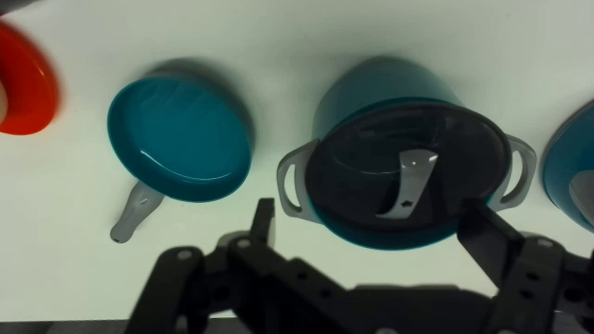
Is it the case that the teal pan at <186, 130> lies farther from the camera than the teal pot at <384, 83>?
yes
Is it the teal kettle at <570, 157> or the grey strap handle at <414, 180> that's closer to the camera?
the grey strap handle
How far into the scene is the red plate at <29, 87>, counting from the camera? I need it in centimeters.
~27.0 centimeters
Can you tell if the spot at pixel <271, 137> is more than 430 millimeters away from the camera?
no
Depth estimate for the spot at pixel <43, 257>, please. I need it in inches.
~15.8 inches
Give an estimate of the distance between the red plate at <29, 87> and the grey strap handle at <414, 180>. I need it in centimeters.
~29.7 centimeters
